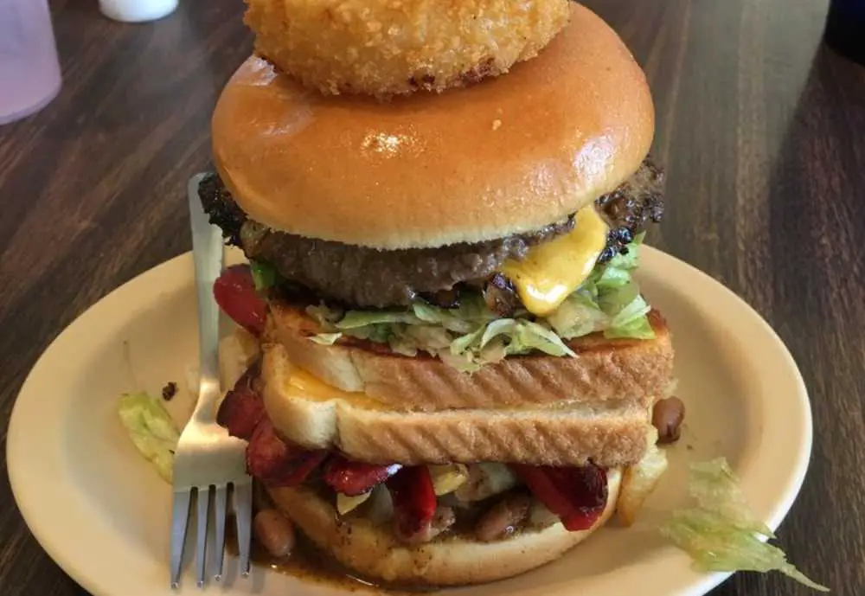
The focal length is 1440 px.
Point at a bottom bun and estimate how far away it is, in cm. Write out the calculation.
Location: (434, 554)
Edges: (276, 505), (603, 523)
Span in the image = √((603 - 276)² + (523 - 505)²) = 327 px
Real span ≈ 9.9 cm
Depth = focal length × real span / span in the image = 1440 × 9.9 / 327 = 43.6 cm
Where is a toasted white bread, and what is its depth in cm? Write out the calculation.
Location: (486, 383)
Edges: (289, 355), (669, 380)
Span in the image = √((669 - 289)² + (380 - 355)²) = 381 px
Real span ≈ 11.1 cm
Depth = focal length × real span / span in the image = 1440 × 11.1 / 381 = 42.0 cm
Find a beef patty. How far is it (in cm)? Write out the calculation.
Location: (419, 264)
Edges: (233, 243), (658, 219)
Span in the image = √((658 - 233)² + (243 - 219)²) = 426 px
Real span ≈ 12.1 cm
Depth = focal length × real span / span in the image = 1440 × 12.1 / 426 = 40.9 cm
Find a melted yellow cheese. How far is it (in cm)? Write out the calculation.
Location: (558, 264)
Edges: (521, 299), (603, 221)
Span in the image = √((603 - 521)² + (299 - 221)²) = 113 px
Real span ≈ 3.2 cm
Depth = focal length × real span / span in the image = 1440 × 3.2 / 113 = 40.8 cm
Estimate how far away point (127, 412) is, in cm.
49.3
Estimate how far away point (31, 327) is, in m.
0.549
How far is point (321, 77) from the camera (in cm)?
39.8
